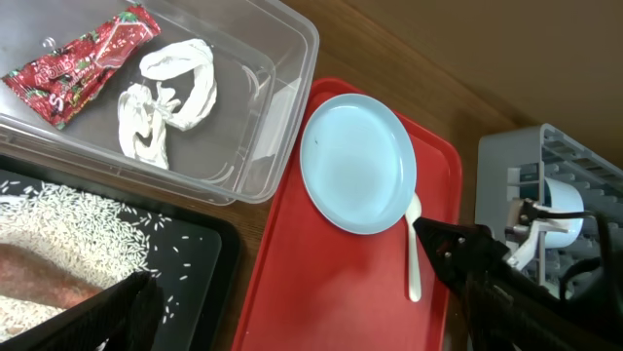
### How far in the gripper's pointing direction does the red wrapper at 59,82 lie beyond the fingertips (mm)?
211 millimeters

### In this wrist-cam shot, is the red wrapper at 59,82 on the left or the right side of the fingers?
left

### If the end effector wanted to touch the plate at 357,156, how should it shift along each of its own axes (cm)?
right: 6.2 centimeters; down: 9.2 centimeters; forward: 32.6 centimeters

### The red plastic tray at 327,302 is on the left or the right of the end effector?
right

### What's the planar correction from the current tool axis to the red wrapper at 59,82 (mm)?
left: 221 millimeters; up: 26 millimeters

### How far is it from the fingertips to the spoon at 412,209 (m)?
0.393 meters

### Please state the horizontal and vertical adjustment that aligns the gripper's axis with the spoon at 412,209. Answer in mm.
right: 146 millimeters; down: 172 millimeters

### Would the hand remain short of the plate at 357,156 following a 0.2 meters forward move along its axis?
yes

